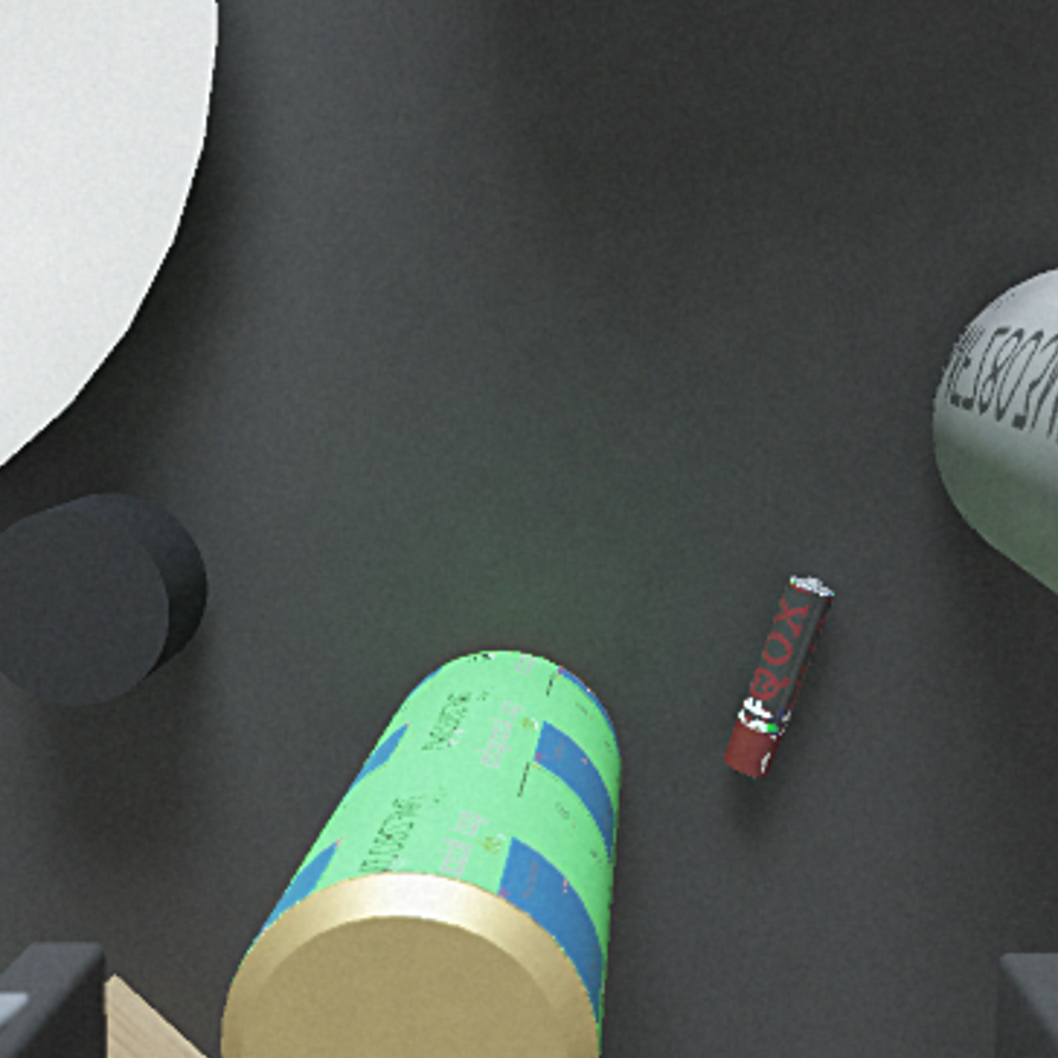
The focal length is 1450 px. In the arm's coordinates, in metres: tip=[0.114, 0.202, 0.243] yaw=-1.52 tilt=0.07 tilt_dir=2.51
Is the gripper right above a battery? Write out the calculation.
Battery: at (777, 675)
Where the gripper would land: (614, 605)
Gap right in the image ≈ 0.036 m
Gap up in the image ≈ -0.012 m
Image right, in the arm's axes = (cos(yaw), sin(yaw)) = (cos(-1.52), sin(-1.52)) = (0.051, -0.999)
Image up, in the arm's axes = (-sin(yaw), cos(yaw)) = (0.999, 0.051)
Move = gap right · image right + gap up · image up = 0.036 · (0.051, -0.999) + (-0.012) · (0.999, 0.051) = (-0.010, -0.037) m
Goal = tip + move = (0.114, 0.202) + (-0.010, -0.037) = (0.104, 0.165) m
Distance to move = √((-0.010)² + (-0.037)²) = 0.038 m
Lined up (within 0.02 m)? 0.038 ≥ 0.02, so no
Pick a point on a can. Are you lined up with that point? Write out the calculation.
Can: at (440, 954)
Where the gripper would land: (614, 605)
Gap right in the image ≈ -0.019 m
Gap up in the image ≈ -0.019 m
Image right, in the arm's axes = (cos(yaw), sin(yaw)) = (cos(-1.52), sin(-1.52)) = (0.051, -0.999)
Image up, in the arm's axes = (-sin(yaw), cos(yaw)) = (0.999, 0.051)
Move = gap right · image right + gap up · image up = -0.019 · (0.051, -0.999) + (-0.019) · (0.999, 0.051) = (-0.020, 0.018) m
Goal = tip + move = (0.114, 0.202) + (-0.020, 0.018) = (0.094, 0.220) m
Distance to move = √((-0.020)² + 0.018²) = 0.027 m
Lined up (within 0.02 m)? 0.027 ≥ 0.02, so no
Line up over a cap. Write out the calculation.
Cap: at (88, 597)
Where the gripper would land: (614, 605)
Gap right in the image ≈ -0.108 m
Gap up in the image ≈ 0.005 m
Image right, in the arm's axes = (cos(yaw), sin(yaw)) = (cos(-1.52), sin(-1.52)) = (0.051, -0.999)
Image up, in the arm's axes = (-sin(yaw), cos(yaw)) = (0.999, 0.051)
Move = gap right · image right + gap up · image up = -0.108 · (0.051, -0.999) + 0.005 · (0.999, 0.051) = (-0.001, 0.108) m
Goal = tip + move = (0.114, 0.202) + (-0.001, 0.108) = (0.113, 0.310) m
Distance to move = √((-0.001)² + 0.108²) = 0.108 m
Lined up before the move (within 0.02 m)? 0.108 ≥ 0.02, so no
